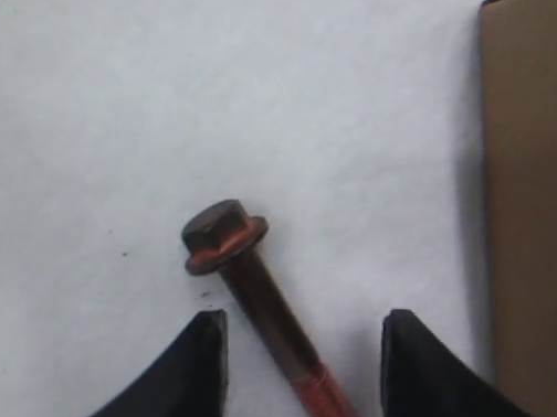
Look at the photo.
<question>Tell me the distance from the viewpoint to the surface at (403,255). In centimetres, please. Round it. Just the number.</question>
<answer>15</answer>
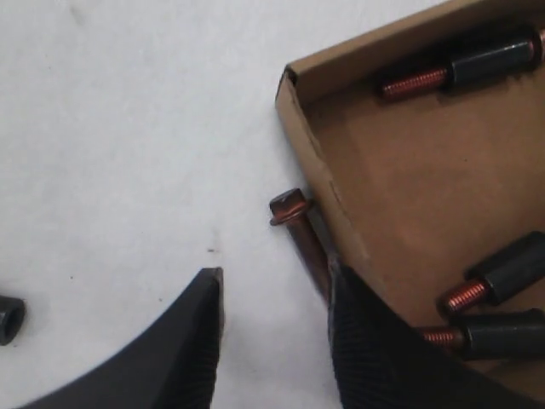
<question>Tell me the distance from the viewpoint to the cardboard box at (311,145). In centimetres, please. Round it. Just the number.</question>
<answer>14</answer>
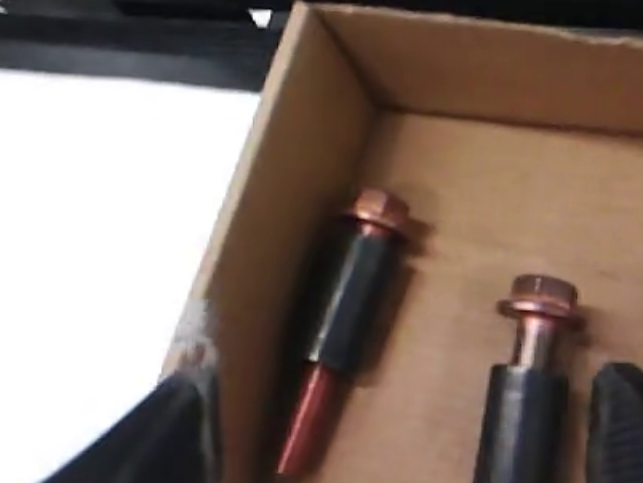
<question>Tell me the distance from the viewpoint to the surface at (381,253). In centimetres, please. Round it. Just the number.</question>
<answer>20</answer>
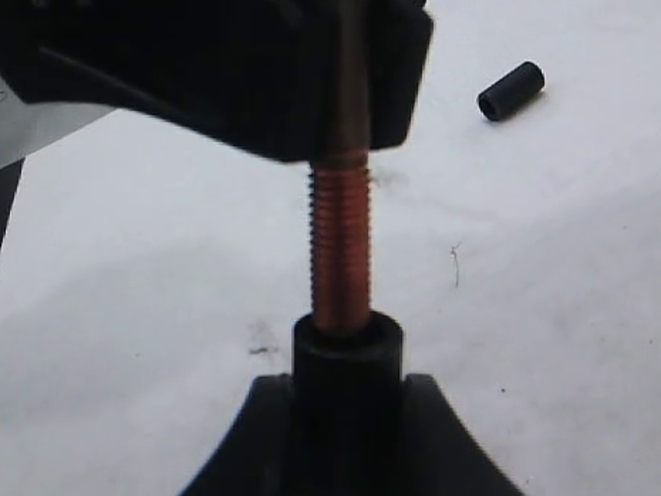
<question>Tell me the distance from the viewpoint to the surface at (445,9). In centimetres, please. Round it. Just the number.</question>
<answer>54</answer>
